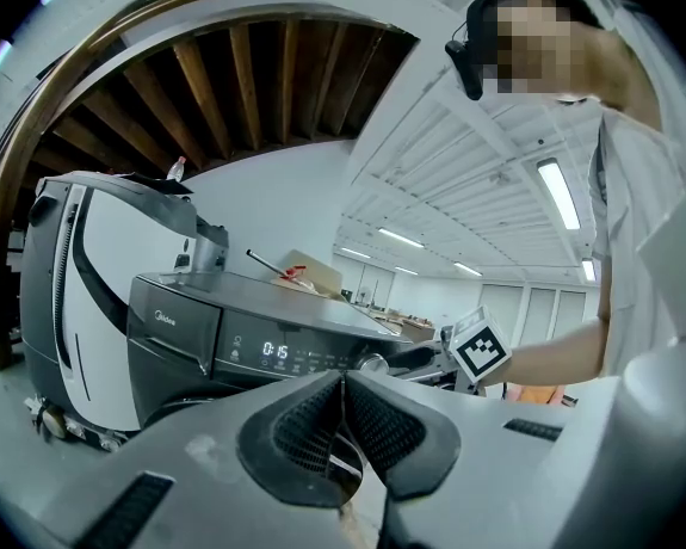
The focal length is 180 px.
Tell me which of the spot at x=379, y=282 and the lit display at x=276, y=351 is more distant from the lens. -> The more distant is the spot at x=379, y=282.
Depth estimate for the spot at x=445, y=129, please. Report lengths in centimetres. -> It's about 133.2 centimetres away.
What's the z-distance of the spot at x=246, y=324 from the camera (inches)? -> I'd estimate 10.3 inches.
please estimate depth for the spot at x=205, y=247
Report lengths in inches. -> Looks like 38.6 inches.
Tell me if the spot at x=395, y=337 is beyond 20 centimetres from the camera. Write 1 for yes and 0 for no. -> 1
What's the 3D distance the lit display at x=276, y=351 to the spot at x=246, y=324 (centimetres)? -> It comes to 6.7 centimetres.
